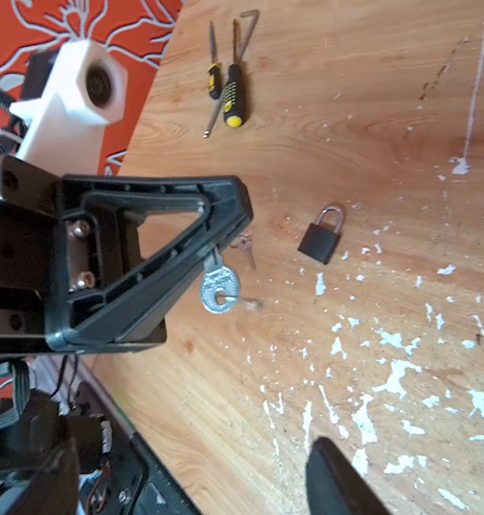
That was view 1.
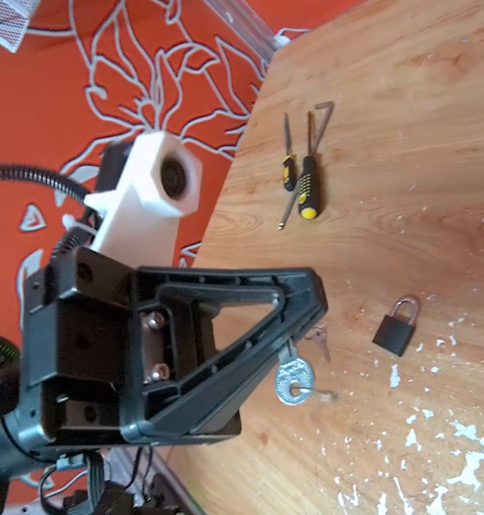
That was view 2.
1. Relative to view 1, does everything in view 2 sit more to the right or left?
right
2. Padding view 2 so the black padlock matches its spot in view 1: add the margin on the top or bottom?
bottom
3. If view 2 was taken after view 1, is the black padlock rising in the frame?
no
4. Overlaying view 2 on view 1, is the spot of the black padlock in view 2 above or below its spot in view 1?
below
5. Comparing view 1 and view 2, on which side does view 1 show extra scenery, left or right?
right
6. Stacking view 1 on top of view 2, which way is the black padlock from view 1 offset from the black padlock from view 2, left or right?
left
